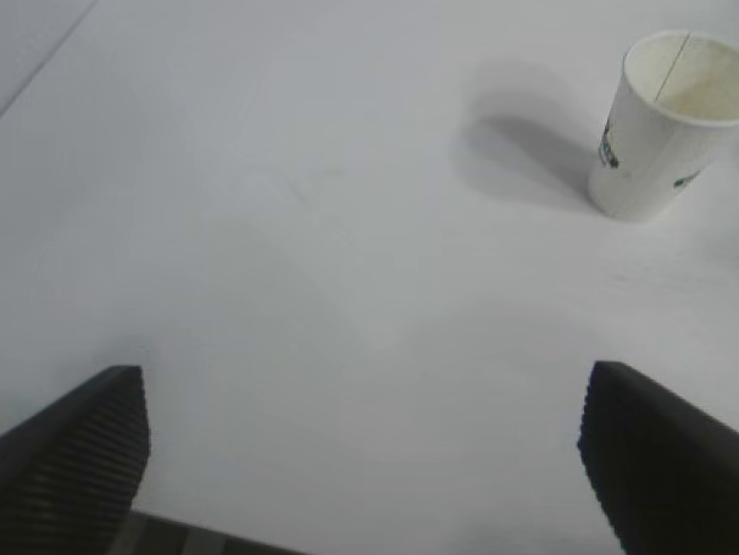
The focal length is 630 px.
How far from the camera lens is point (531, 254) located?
0.449m

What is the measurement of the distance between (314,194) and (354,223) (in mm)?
41

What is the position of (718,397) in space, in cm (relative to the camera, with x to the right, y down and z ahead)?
(21.0, 7.2, 38.4)

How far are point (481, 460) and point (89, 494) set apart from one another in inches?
11.74

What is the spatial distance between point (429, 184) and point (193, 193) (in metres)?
0.178

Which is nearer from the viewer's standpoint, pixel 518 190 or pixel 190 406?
pixel 190 406

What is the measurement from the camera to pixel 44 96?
51.6cm

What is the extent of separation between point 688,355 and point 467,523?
0.180 meters

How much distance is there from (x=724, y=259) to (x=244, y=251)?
1.119ft

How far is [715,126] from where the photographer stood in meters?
0.357

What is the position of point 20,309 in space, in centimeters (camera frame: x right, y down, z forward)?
(-22.8, 2.0, 41.4)

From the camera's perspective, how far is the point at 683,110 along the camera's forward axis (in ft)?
1.447

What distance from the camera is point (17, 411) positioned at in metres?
0.376

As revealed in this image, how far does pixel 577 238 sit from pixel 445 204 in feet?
0.323

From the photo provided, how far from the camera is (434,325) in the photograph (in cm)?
41.6

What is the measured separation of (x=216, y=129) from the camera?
50.3 centimetres

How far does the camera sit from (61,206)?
45.8cm

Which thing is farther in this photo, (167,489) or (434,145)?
(434,145)

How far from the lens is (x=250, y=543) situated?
337mm

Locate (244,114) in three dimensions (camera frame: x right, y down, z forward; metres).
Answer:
(-0.103, -0.134, 0.513)
